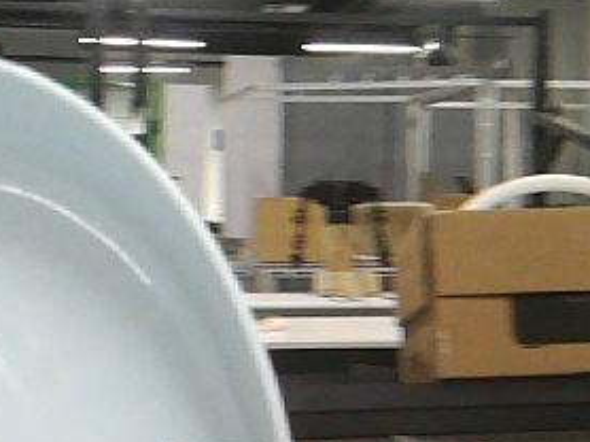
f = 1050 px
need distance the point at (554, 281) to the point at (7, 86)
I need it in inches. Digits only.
55.5

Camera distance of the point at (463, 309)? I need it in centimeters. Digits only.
150.3

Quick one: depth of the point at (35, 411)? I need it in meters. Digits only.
0.166

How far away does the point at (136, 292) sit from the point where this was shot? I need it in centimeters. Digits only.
16.6

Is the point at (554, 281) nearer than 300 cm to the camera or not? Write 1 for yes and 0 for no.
1

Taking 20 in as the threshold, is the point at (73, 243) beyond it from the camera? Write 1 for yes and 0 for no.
0

